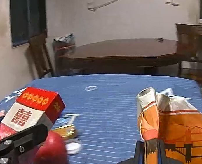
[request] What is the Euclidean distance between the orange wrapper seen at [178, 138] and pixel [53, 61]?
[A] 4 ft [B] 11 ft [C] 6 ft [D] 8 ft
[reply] [D] 8 ft
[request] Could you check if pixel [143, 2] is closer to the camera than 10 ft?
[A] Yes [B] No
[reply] [A] Yes
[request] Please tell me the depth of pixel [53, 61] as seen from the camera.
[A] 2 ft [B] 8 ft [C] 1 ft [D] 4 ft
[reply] [B] 8 ft
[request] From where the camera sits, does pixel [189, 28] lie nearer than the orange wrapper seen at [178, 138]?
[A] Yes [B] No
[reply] [B] No
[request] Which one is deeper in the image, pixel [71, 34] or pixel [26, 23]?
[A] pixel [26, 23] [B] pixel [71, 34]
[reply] [B] pixel [71, 34]
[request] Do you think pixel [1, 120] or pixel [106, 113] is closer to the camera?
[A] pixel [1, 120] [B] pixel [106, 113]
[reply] [A] pixel [1, 120]
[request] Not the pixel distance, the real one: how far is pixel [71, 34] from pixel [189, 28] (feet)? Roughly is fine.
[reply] 5 ft
